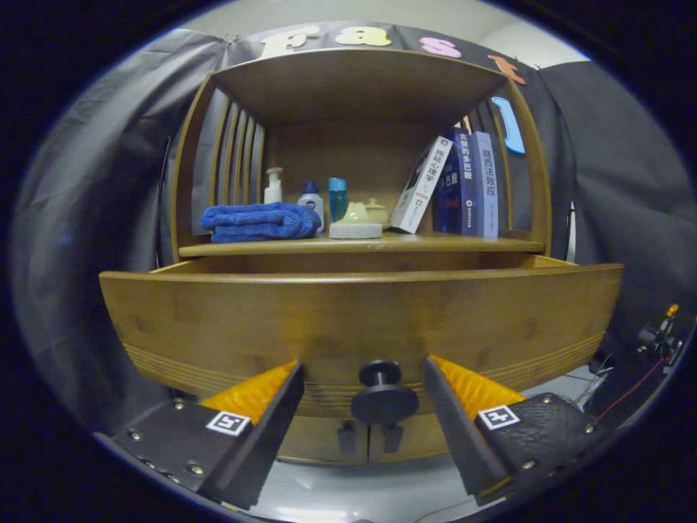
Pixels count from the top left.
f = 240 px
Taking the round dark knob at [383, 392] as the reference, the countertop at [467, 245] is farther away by 160 millimetres.
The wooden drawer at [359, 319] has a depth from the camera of 138 millimetres.
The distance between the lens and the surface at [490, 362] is 143 millimetres.
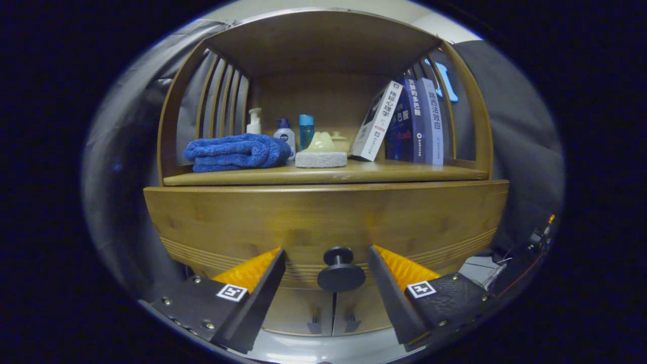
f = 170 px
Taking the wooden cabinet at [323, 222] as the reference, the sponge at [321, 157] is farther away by 60 millimetres.
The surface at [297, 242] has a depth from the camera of 149 millimetres.
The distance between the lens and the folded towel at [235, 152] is 215 millimetres.
